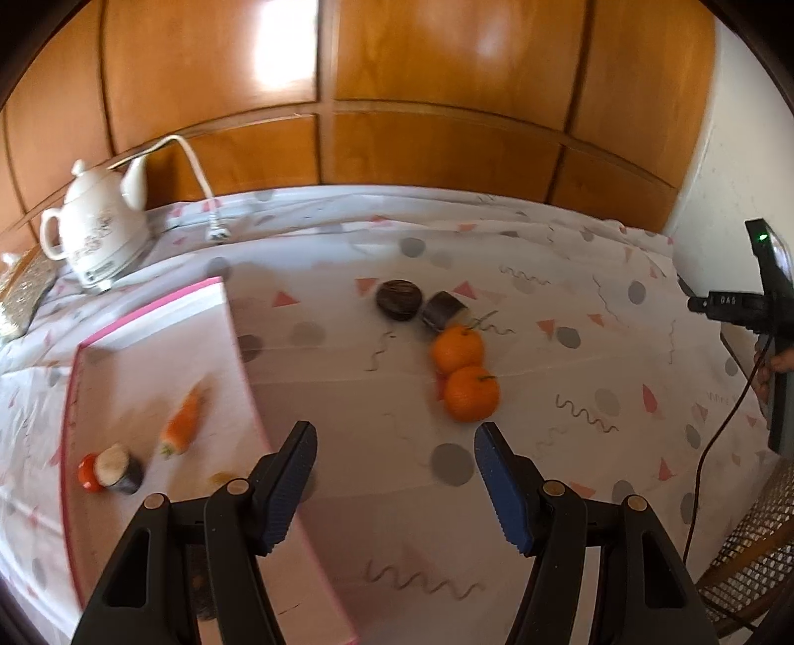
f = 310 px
A person stands in front of the camera, facing it. Which of their hands, left or right, is nearer to the blurred carrot? Answer in JSON. -> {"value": "right"}
To line the dark round fruit seen at <398, 299> up horizontally with the blurred carrot in the image, which way should it slide, left or right? Answer in JSON. -> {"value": "left"}
Does the blurred carrot miss out on being the less distant of it and the dark round fruit seen at <398, 299> from the lens? Answer in JSON. -> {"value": "no"}
If this scene were split into depth-ordered layers for compositing, would the layer for the blurred carrot sit below the layer for the dark round fruit seen at <398, 299>? Answer in JSON. -> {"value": "no"}
